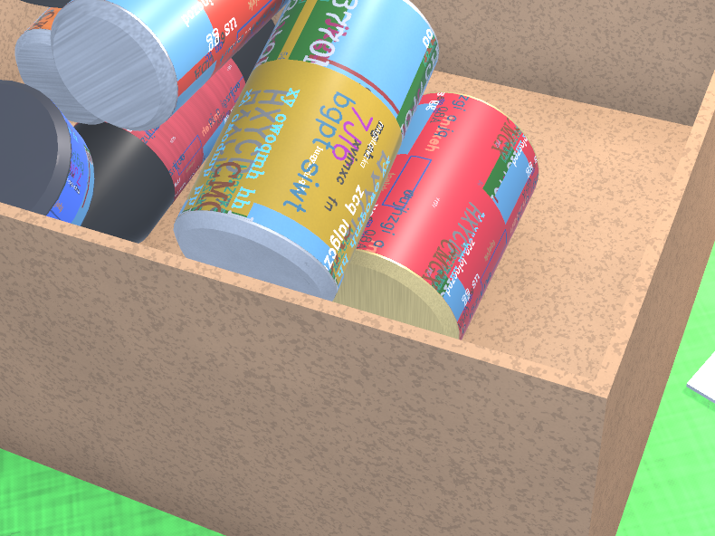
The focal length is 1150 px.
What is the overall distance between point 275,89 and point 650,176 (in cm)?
22.9

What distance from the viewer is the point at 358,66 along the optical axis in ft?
1.417

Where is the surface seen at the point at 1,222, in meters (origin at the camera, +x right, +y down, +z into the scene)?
(-0.110, -0.014, 0.355)

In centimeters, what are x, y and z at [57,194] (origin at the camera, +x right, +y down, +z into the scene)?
(-12.4, -3.1, 47.7)

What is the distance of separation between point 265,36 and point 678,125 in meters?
0.220

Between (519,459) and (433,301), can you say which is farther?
(433,301)

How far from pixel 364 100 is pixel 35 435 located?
193 millimetres

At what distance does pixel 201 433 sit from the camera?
40.4 cm

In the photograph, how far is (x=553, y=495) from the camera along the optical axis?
33.4 cm

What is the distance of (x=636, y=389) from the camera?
0.362m

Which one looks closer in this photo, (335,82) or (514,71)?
(335,82)

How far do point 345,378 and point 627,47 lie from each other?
1.020 feet

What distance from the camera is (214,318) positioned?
0.342 metres

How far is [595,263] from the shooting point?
1.765 ft

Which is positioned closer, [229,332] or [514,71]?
[229,332]

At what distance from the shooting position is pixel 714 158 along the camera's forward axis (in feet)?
1.338

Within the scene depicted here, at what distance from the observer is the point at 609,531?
41.5 cm

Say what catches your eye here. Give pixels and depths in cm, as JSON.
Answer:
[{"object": "can", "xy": [310, 142], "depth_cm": 41.6}]
